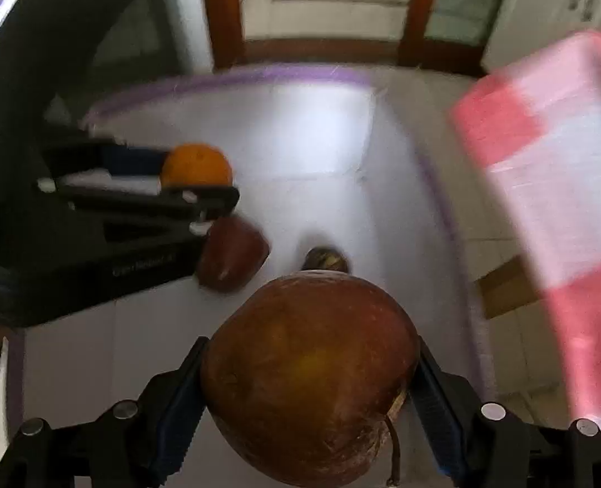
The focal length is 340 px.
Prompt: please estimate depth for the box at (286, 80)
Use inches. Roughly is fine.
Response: Its depth is about 10 inches.

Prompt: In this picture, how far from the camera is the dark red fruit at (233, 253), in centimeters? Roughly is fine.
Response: I'd estimate 25 centimeters.

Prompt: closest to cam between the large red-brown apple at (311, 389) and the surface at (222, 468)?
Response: The large red-brown apple at (311, 389) is in front.

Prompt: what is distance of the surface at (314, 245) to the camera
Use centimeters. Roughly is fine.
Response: About 30 centimeters.

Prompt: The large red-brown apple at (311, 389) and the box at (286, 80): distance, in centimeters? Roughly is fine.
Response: Roughly 25 centimeters in a straight line.

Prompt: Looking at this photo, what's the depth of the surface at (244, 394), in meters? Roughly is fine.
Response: It's 0.08 meters away.

